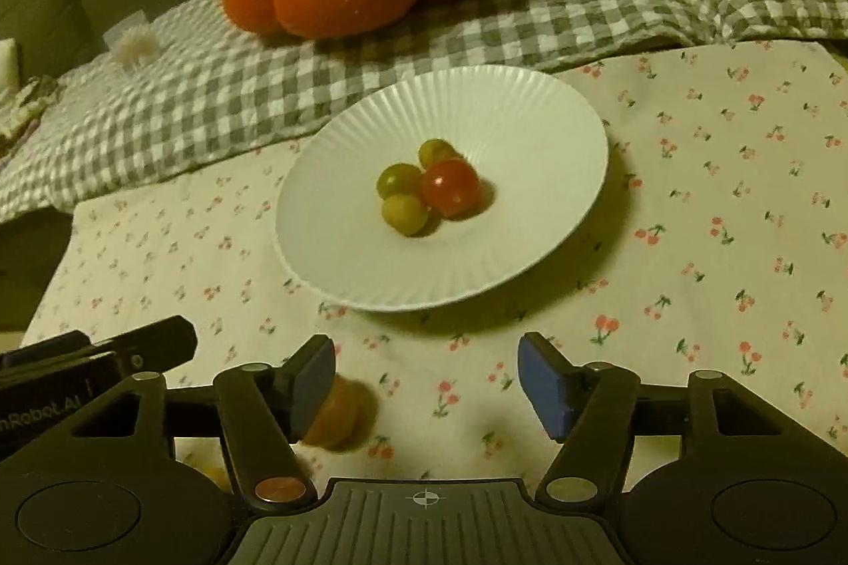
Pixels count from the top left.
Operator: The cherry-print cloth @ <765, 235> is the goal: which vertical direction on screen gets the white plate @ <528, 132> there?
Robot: down
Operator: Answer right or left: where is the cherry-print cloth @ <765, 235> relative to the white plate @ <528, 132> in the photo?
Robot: right
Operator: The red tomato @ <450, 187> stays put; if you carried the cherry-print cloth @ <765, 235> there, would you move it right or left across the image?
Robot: left
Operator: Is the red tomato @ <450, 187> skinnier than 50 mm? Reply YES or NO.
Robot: YES
